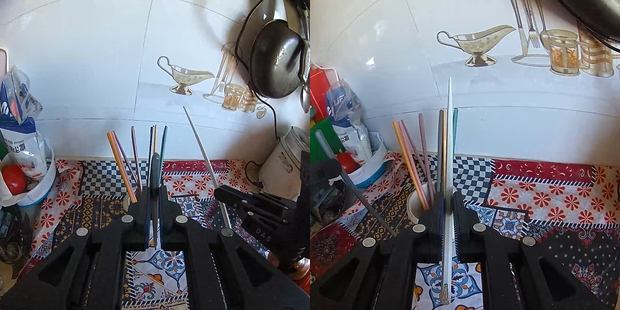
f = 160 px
Query: how far is the white cup at pixel (415, 206) from the long white chopstick at pixel (448, 168) in real life
Tell me briefly.
Result: Around 17.0 centimeters.
Query: Which has the larger distance to the camera, the patchwork cloth at pixel (547, 193) or the surface at (437, 246)? Tell me briefly.
Result: Farther: the patchwork cloth at pixel (547, 193)
Query: The white cup at pixel (415, 206) — depth? Tell me briefly.
Result: 26.2 centimeters from the camera.
Query: What's the distance from my viewpoint to the long white chopstick at pixel (448, 168)? Tell me briefly.
Result: Approximately 13.1 centimeters.
Query: Say the depth of the surface at (534, 113). Answer in a sentence.
Result: I'd estimate 26.6 centimeters.
Query: Need depth of the surface at (495, 186) from the camera. Tell me briefly.
Result: Maybe 35.8 centimeters.
Query: What distance is the surface at (471, 167) from the camera at? Answer in a sentence.
Result: The surface at (471, 167) sits about 39.7 centimeters away.
